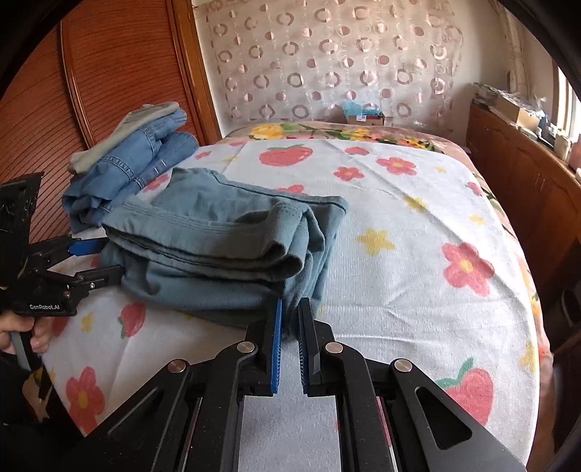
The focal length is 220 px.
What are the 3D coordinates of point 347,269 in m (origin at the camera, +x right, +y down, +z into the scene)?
(0.042, 0.016, 0.159)

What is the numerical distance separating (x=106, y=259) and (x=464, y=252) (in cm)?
32.6

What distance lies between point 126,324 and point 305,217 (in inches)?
6.69

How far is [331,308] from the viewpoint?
14.0 centimetres

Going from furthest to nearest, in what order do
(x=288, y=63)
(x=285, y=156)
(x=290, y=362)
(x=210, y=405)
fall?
(x=288, y=63) → (x=285, y=156) → (x=290, y=362) → (x=210, y=405)

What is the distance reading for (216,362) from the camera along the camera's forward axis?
0.221 feet

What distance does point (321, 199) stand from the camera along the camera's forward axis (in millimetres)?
199

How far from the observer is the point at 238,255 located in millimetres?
133

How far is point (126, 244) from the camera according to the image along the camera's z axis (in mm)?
157

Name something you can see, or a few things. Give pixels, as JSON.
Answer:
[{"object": "wooden wardrobe", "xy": [120, 73]}]

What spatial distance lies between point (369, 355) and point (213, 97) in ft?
8.14

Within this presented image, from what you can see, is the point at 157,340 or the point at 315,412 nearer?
the point at 315,412

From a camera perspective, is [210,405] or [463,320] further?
[463,320]

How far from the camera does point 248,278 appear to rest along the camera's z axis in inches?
5.13

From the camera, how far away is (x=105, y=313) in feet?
0.51

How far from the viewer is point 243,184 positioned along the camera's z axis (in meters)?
0.26

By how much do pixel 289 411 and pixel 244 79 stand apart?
2287 millimetres

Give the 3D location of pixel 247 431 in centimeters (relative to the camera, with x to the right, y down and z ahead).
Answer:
(-2.3, 10.1, 9.1)
